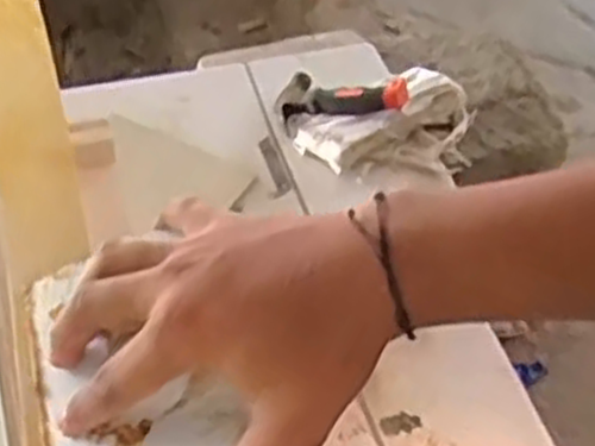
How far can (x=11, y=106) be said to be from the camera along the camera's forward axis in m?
0.49

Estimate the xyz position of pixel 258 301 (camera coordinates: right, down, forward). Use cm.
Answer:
(-1.4, 2.9, 35.1)

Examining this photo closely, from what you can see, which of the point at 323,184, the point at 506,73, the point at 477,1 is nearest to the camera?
the point at 323,184

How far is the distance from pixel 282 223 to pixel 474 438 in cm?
65.7

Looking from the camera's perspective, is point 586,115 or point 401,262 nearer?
point 401,262

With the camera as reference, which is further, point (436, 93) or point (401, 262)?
point (436, 93)

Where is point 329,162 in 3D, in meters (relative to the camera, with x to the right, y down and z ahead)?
(0.035, -0.068, 1.071)

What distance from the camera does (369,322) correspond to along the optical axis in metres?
0.35

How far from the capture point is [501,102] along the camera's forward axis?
1185 mm

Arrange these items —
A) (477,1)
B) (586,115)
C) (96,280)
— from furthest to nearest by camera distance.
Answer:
1. (477,1)
2. (586,115)
3. (96,280)

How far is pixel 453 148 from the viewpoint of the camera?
1.13 m

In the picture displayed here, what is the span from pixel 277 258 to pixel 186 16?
206.3 cm

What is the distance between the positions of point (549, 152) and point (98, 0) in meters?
1.46

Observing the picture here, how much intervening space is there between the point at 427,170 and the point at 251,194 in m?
0.21

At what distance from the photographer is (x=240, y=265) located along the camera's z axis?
0.36 metres

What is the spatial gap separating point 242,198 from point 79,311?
0.68m

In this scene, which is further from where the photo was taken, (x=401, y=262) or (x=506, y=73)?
(x=506, y=73)

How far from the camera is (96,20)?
2.35m

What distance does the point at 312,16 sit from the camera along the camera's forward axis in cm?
191.8

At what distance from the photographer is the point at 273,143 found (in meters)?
1.10

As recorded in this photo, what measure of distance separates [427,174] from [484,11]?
3.490 feet

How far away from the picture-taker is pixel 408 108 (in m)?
1.10

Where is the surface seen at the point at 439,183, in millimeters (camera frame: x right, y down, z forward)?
(163, -45, 1102)
